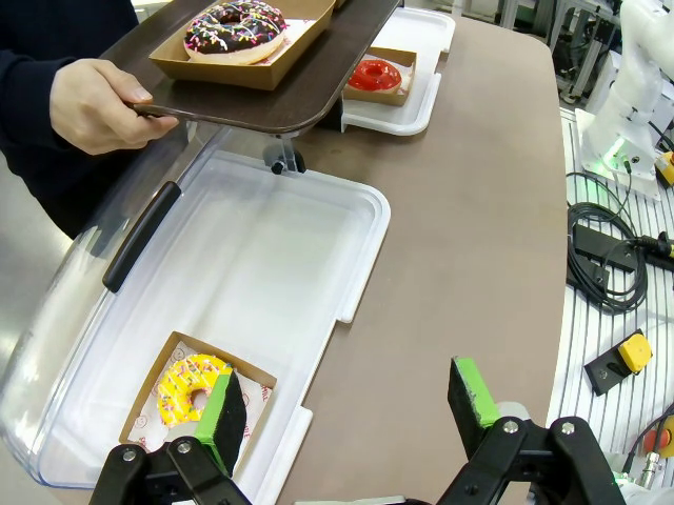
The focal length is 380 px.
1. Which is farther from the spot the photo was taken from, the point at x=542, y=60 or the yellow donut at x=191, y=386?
the point at x=542, y=60
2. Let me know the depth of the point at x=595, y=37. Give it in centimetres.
156.4 centimetres
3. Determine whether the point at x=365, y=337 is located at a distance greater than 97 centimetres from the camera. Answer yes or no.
no
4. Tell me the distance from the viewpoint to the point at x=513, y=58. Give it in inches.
27.2 inches
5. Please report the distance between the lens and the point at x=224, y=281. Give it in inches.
17.5 inches
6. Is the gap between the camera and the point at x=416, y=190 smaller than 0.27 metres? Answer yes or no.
no
